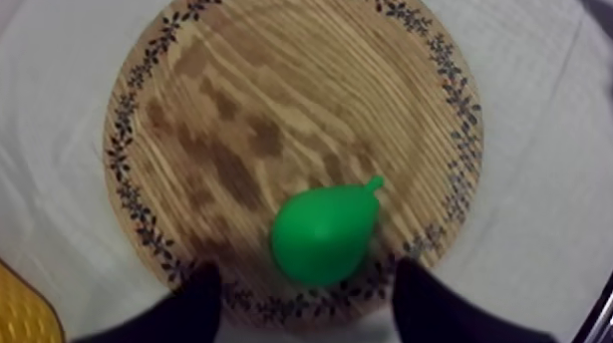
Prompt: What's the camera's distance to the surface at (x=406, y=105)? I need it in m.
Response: 0.307 m

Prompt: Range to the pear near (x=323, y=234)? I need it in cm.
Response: 25.9 cm

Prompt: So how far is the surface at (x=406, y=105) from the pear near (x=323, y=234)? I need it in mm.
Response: 129 mm

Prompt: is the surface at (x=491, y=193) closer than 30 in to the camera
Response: yes

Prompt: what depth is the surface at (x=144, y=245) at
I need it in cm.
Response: 31.4 cm

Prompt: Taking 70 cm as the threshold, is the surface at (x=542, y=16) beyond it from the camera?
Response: no

